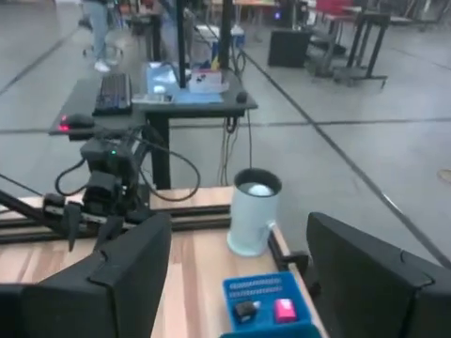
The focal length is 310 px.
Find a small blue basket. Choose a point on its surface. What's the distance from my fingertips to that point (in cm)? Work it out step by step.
Where the fingertips would meet: at (241, 222), depth ≈ 10.9 cm
Small blue basket: at (263, 287), depth ≈ 64.7 cm
Forward = object depth - fingertip depth = 64.7 - 10.9 = 53.8 cm
Right of the fingertips ≈ 10.0 cm
Down from the fingertips ≈ 23.2 cm
Distance = √(forward² + right² + down²) = √(53.8² + 10.0² + 23.2²) = 59.4 cm
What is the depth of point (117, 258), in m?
0.070
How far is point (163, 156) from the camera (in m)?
1.046
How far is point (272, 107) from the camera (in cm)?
370.4
